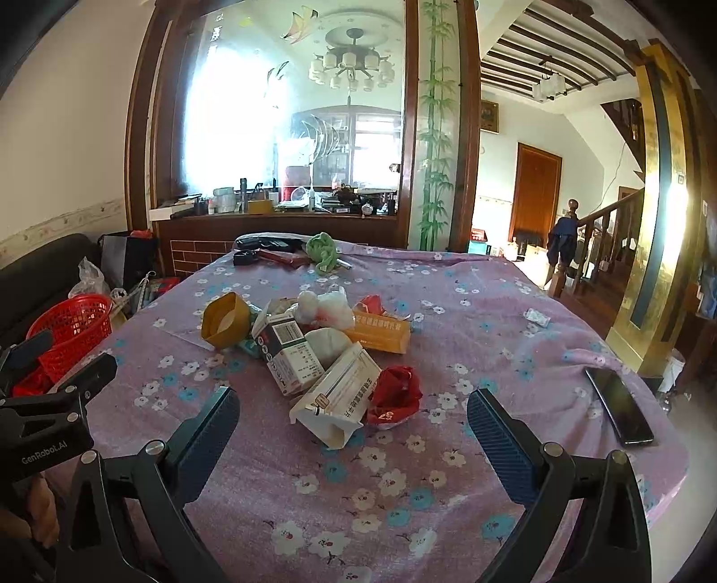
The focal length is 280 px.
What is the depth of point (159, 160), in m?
1.006
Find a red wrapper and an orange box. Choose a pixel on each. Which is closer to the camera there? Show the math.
Red wrapper: at (394, 399), depth: about 24.2 cm
Orange box: at (377, 332), depth: about 34.7 cm
Comparison: 24.2 < 34.7
Closer to the camera: red wrapper
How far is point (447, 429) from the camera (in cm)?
23.9
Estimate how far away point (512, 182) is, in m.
3.674
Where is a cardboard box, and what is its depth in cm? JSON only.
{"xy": [352, 373], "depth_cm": 26.7}
